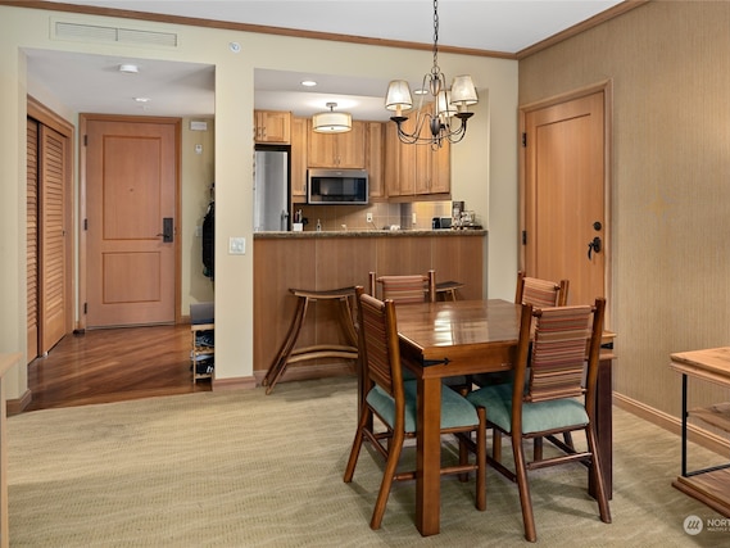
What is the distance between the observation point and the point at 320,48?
13.5 ft

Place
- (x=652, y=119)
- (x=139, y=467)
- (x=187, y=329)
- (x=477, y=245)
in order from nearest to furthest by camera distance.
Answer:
(x=139, y=467) → (x=652, y=119) → (x=477, y=245) → (x=187, y=329)

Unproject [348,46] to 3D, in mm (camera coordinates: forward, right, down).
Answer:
(4180, -123, -1672)

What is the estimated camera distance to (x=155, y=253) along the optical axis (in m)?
6.44

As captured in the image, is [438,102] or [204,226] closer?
[438,102]

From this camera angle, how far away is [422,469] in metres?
2.12

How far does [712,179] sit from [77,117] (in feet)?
19.1

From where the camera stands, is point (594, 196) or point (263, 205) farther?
point (263, 205)

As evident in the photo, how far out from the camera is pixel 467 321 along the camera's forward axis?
2634 mm

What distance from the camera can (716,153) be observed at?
2.93 m

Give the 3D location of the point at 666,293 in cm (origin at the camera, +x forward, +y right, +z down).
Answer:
(326, 174, 11)

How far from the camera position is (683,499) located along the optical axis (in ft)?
7.94

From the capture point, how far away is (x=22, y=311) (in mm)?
3584

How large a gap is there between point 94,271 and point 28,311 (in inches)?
65.9

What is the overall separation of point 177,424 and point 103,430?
1.33ft

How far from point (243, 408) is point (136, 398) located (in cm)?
78

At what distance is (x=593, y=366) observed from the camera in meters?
2.24

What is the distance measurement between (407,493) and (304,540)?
1.79ft

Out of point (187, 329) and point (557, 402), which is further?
point (187, 329)

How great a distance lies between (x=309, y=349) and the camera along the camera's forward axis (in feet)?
13.5

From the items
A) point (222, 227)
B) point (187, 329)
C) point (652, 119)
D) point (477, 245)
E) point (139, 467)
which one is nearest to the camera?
point (139, 467)

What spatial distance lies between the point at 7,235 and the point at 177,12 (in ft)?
5.79

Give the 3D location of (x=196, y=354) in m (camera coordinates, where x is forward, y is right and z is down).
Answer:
(4.13, -1.22, 0.59)
